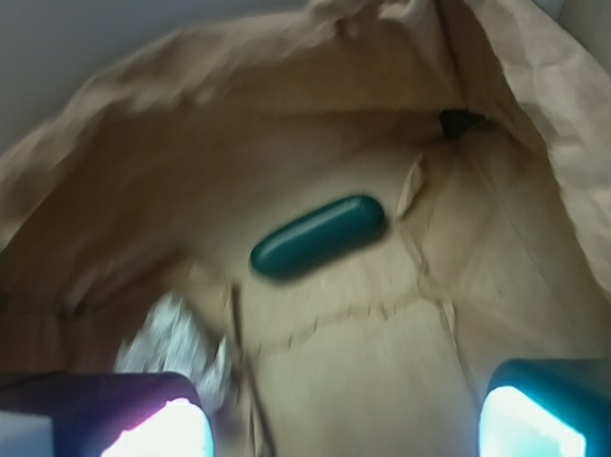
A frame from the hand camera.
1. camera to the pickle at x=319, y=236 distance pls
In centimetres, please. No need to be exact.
about 18 cm
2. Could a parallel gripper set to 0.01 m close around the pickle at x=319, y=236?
no
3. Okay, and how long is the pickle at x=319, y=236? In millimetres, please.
about 74 mm
